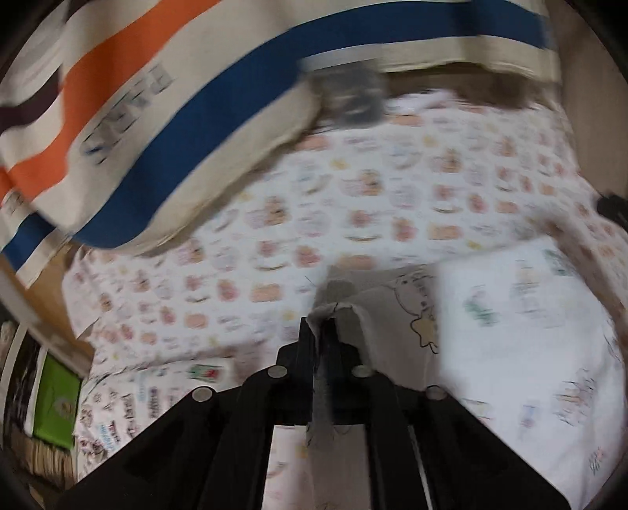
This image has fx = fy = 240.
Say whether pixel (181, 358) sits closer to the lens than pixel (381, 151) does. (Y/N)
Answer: N
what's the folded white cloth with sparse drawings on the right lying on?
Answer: It's lying on the white patterned sheet.
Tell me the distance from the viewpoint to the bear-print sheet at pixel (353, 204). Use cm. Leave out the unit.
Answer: 29.1
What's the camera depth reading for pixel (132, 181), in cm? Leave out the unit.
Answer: 19.7
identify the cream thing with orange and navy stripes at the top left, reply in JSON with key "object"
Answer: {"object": "striped blanket or towel"}
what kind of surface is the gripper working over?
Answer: It's over a white fabric sheet with a small, colorful cartoon print, possibly on a bed.
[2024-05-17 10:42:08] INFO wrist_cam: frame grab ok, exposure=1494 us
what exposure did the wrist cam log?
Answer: The wrist cam logged an exposure of 1494 us.
